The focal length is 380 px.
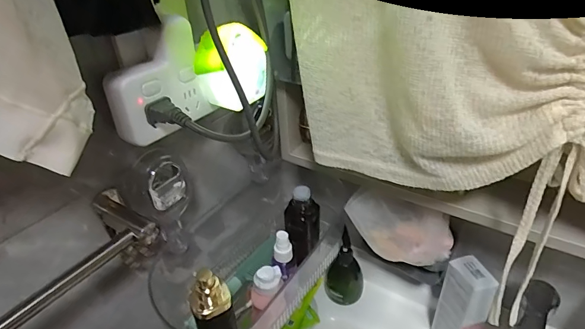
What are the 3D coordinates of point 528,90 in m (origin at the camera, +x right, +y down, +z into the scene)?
(0.190, -0.059, 0.302)

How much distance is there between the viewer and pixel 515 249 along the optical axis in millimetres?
379

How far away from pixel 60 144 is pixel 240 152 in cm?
31.6

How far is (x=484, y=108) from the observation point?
322 millimetres

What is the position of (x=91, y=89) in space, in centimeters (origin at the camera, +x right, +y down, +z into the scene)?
(-16.6, -6.2, 30.9)

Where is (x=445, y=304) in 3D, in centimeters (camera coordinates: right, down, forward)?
(23.7, 21.6, 58.1)

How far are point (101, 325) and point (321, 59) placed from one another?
37.3cm

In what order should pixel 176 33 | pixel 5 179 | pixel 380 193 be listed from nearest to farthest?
pixel 5 179 → pixel 176 33 → pixel 380 193

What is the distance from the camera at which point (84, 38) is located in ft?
0.989

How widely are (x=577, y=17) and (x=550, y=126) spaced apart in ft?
0.264

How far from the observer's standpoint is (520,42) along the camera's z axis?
27.9cm

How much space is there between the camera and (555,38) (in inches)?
10.86

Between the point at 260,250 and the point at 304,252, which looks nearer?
the point at 304,252

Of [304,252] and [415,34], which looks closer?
[415,34]

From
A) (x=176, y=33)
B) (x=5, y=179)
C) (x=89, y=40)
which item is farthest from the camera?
(x=176, y=33)

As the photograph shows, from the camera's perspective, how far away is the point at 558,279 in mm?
569

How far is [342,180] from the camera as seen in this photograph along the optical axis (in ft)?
1.869

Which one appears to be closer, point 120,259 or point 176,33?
point 176,33

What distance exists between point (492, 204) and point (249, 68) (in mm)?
322

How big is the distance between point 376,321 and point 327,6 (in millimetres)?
594

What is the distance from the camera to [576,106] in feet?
0.937

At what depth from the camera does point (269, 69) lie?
0.407 m

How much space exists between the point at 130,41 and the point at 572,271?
66.2 centimetres
